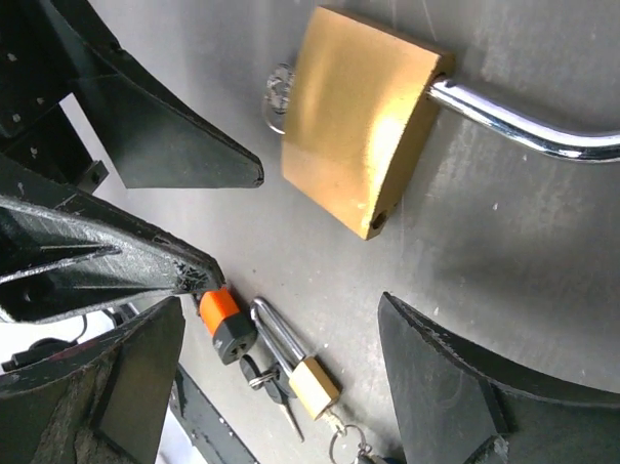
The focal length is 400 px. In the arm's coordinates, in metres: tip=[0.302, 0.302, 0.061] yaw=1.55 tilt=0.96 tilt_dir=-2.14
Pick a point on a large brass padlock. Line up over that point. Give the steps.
Large brass padlock: at (359, 96)
Where the gripper would land: (362, 268)
Offset right in the picture ≈ 0.010 m
Offset up in the picture ≈ 0.072 m
Picture right, in the arm's axes = (cos(yaw), sin(yaw)) = (cos(1.55), sin(1.55)) = (0.021, 1.000)
Picture up, in the arm's axes = (-sin(yaw), cos(yaw)) = (-1.000, 0.021)
Move = offset right × picture right + offset up × picture up = 0.010 × (0.021, 1.000) + 0.072 × (-1.000, 0.021) = (-0.072, 0.012) m
Target = tip + move = (0.302, 0.302) + (-0.072, 0.012) = (0.230, 0.314) m
Length of the move = √((-0.072)² + 0.012²) = 0.073 m
Lined up before moving (within 0.02 m)? 0.073 ≥ 0.02, so no
